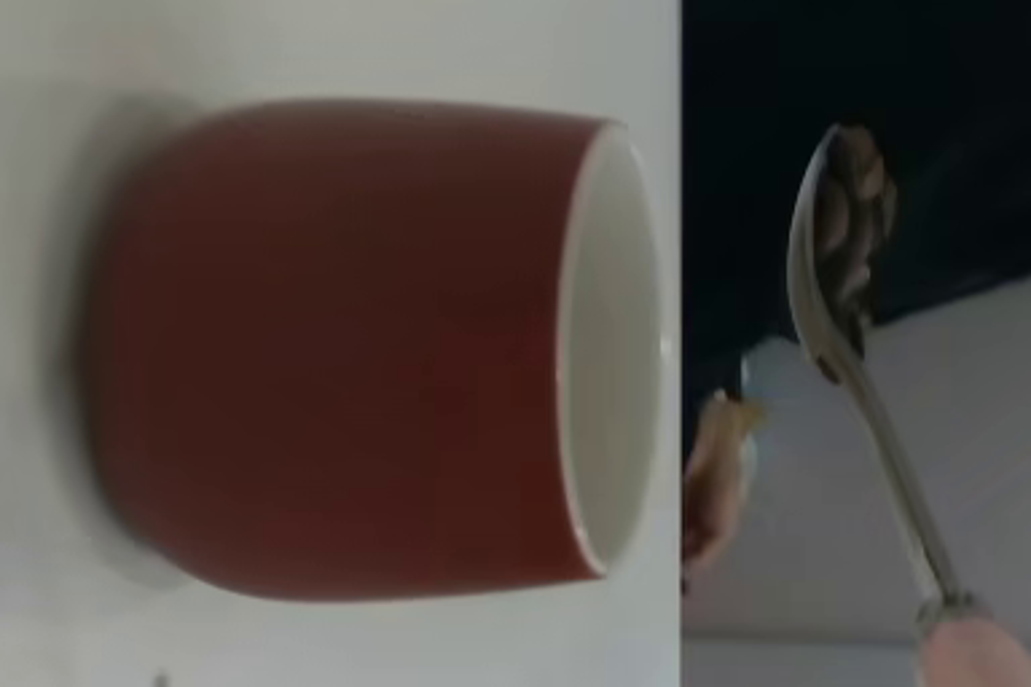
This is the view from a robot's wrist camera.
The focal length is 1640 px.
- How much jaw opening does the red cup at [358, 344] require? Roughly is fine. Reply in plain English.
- A gripper closing on the red cup at [358, 344] needs an opening of about 112 millimetres.
